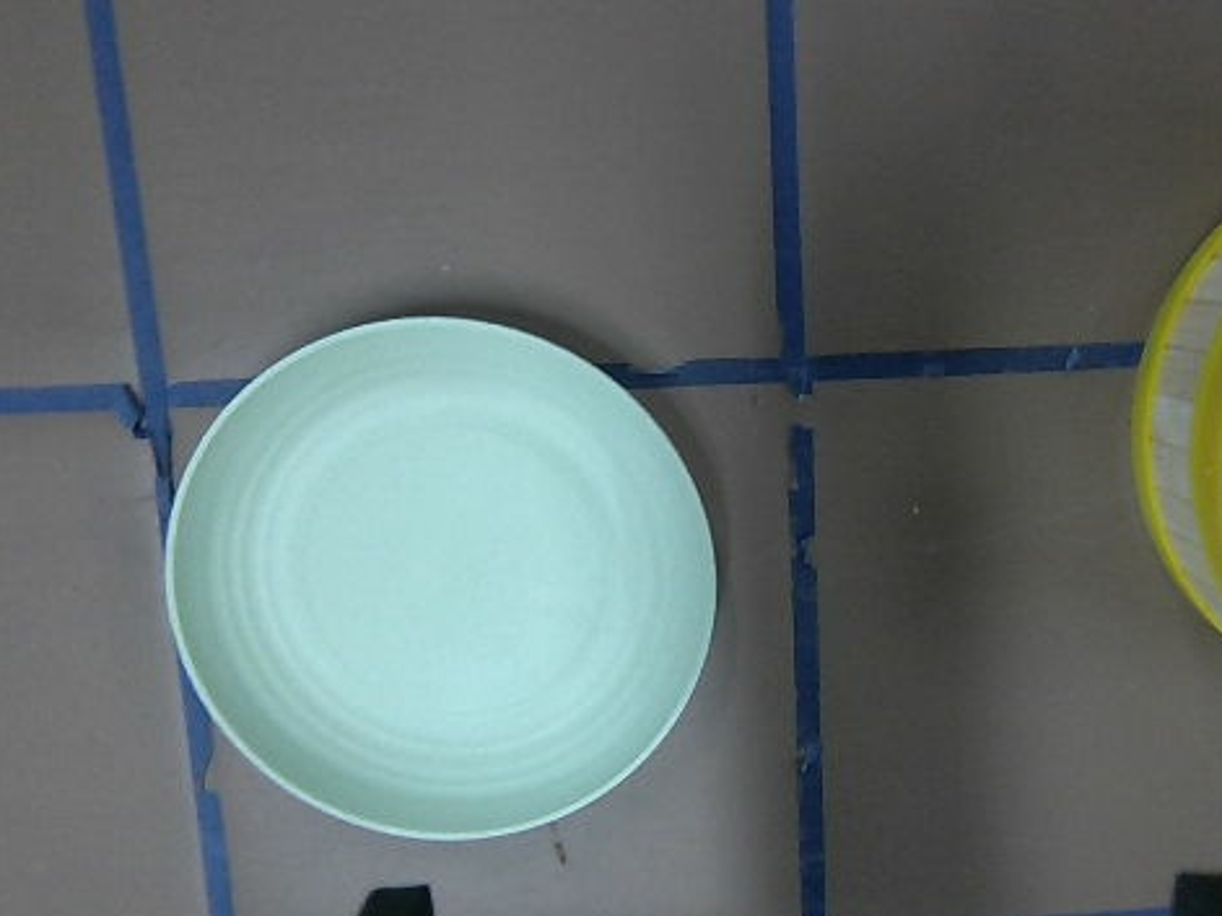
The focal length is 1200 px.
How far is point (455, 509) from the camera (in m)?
0.461
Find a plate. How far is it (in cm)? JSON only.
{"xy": [444, 579], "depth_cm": 46.5}
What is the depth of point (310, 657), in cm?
46.6
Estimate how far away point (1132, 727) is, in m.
0.494
